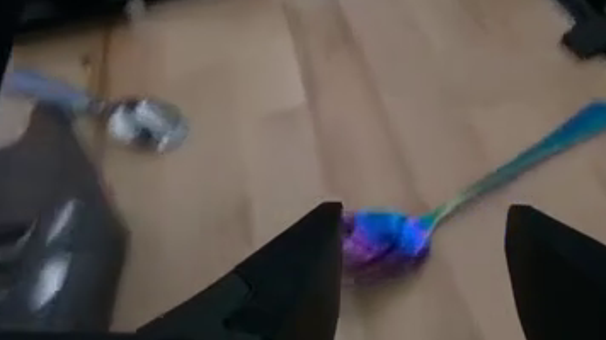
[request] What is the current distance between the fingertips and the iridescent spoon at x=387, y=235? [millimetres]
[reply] About 151 millimetres
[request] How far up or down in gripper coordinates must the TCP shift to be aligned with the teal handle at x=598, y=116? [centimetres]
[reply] 4.3 centimetres down
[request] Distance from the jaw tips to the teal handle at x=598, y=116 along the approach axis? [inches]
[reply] About 8.4 inches
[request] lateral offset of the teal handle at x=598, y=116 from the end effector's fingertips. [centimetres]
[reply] 11.5 centimetres to the right
